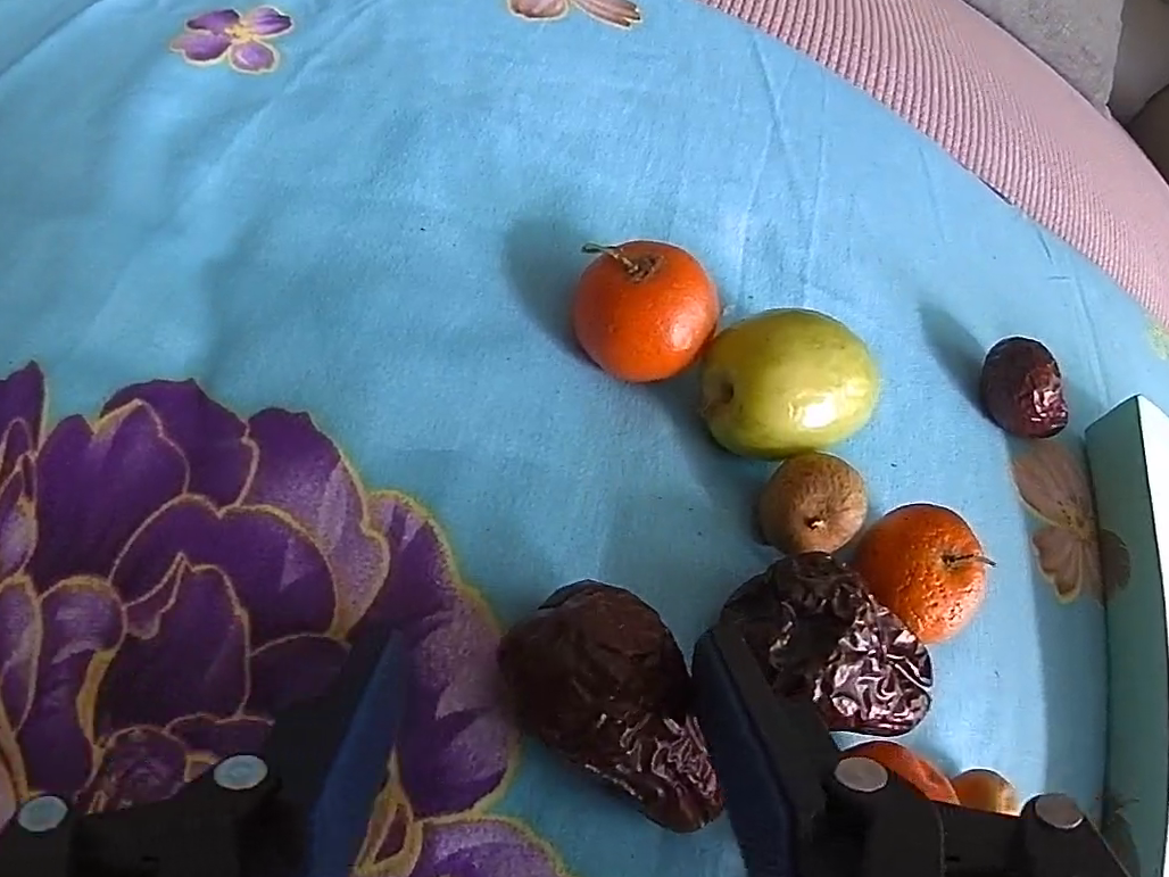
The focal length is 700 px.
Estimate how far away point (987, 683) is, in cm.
16.2
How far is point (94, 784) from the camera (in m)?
0.10
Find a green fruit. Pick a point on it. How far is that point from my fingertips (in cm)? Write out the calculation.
Where the fingertips would meet: pixel (540, 638), depth ≈ 13.1 cm
Green fruit: pixel (786, 380), depth ≈ 15.5 cm
Forward = object depth − fingertip depth = 15.5 − 13.1 = 2.4 cm
Right of the fingertips ≈ 5.7 cm
Down from the fingertips ≈ -5.2 cm
Distance = √(forward² + right² + down²) = √(2.4² + 5.7² + (-5.2)²) = 8.1 cm
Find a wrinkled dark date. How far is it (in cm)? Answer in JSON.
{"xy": [811, 621], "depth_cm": 12.7}
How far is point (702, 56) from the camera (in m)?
0.26
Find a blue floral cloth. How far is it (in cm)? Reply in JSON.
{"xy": [116, 349], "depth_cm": 13.2}
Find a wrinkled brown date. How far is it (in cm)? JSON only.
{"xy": [596, 673], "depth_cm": 10.8}
